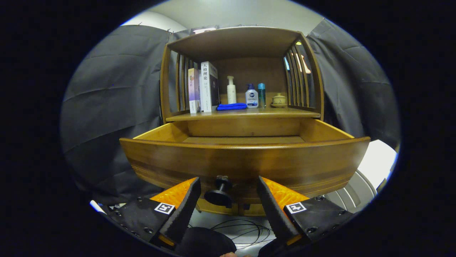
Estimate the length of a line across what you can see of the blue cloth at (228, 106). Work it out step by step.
Real size ≈ 13.2 cm
Endpoints: (217, 107), (246, 105)
Size in pixels = √((246 − 217)² + (107 − 105)²) = 29 px
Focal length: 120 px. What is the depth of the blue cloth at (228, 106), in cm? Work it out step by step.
Distance from the camera = focal length × real size ÷ size in pixels = 120 × 13.2 ÷ 29 = 54.6 cm
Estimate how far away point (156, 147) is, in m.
0.161
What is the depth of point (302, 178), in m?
0.135
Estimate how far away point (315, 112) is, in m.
0.294
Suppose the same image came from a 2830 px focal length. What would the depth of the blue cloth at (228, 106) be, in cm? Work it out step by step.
Distance from the camera = focal length × real size ÷ size in pixels = 2830 × 13.2 ÷ 29 = 1288.1 cm
